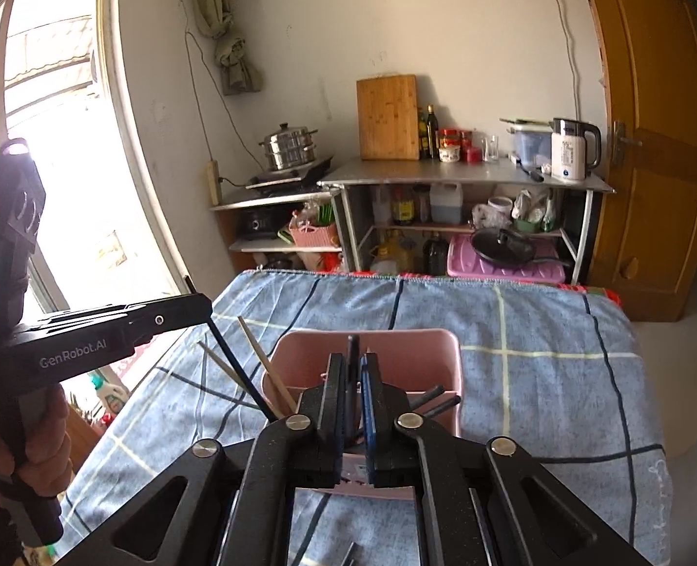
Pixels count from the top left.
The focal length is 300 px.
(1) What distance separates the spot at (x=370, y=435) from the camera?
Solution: 73 millimetres
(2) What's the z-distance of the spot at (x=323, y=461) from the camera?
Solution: 66 millimetres
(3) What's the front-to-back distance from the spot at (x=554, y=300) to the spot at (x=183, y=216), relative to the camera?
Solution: 883 millimetres
